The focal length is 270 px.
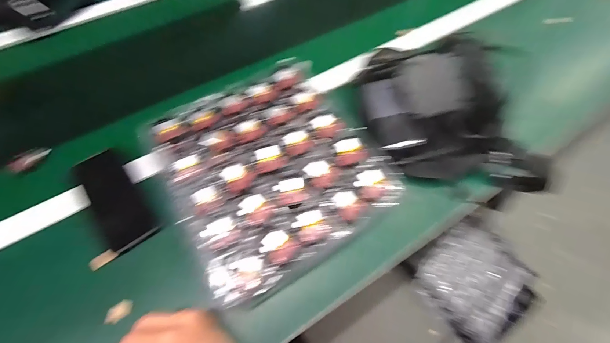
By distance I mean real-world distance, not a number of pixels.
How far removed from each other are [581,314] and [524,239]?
0.270 meters

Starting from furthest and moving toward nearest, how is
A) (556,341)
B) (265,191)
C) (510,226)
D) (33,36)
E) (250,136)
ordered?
(510,226), (556,341), (33,36), (250,136), (265,191)

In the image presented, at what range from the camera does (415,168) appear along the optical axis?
423mm

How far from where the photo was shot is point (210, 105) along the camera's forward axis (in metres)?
0.426

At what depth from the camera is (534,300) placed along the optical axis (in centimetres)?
98.4

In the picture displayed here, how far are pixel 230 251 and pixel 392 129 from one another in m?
0.288

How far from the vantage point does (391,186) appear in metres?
0.363

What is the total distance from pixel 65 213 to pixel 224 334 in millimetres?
296

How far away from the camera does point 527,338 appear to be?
0.967 meters

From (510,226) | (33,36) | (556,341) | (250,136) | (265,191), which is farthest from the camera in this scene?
(510,226)

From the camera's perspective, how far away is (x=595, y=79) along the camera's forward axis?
1.009m

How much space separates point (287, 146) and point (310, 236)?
0.130m

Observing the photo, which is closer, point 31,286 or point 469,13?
point 31,286

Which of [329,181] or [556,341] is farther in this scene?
[556,341]

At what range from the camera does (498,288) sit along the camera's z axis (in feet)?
3.131

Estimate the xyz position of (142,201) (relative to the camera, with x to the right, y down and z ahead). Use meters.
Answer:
(-0.237, 0.044, 0.401)

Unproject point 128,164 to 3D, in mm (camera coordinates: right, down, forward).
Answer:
(-277, -11, 431)

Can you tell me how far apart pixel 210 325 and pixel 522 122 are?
1495 millimetres

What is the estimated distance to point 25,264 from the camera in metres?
0.394

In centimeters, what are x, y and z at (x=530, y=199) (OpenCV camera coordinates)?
(86.9, 11.0, 106.0)

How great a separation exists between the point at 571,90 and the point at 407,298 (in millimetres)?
1036

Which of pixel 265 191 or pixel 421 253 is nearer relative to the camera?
pixel 265 191

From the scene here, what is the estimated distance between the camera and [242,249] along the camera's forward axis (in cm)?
33.5
